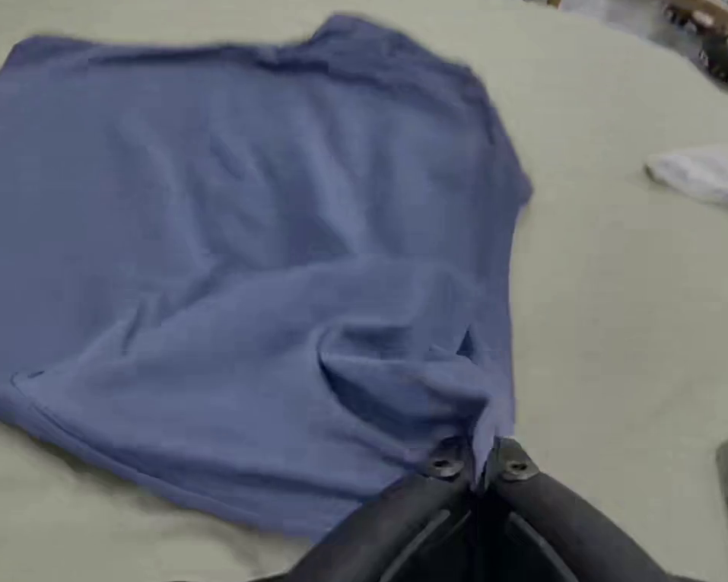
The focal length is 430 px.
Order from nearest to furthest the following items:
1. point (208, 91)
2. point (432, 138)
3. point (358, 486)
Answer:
point (358, 486), point (432, 138), point (208, 91)

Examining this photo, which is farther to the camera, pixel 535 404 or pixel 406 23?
pixel 406 23

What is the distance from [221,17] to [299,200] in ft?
1.48

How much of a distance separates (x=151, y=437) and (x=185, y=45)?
17.73 inches

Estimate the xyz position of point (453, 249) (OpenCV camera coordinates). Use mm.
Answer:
(56, -26, 271)

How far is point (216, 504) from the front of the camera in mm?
160

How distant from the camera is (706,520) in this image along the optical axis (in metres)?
0.16

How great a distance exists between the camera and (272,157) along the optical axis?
329 mm

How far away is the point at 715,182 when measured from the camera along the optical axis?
13.29 inches

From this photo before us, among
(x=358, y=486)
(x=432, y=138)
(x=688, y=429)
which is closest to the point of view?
(x=358, y=486)

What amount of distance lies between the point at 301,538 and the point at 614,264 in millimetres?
270

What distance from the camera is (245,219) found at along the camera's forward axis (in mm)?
289

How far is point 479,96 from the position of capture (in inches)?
15.45

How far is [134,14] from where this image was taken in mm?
563

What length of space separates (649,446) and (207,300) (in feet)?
0.85

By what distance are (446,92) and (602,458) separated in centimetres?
35.5

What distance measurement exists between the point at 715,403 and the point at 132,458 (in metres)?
0.33

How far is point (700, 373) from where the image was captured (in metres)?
0.22

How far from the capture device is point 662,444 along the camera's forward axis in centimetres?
19.0

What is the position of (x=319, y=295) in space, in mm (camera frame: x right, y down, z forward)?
(-25, 3, 240)

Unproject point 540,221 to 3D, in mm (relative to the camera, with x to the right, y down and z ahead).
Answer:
(133, -53, 305)

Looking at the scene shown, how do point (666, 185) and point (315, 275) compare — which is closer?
point (315, 275)

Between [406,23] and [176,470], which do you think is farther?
[406,23]
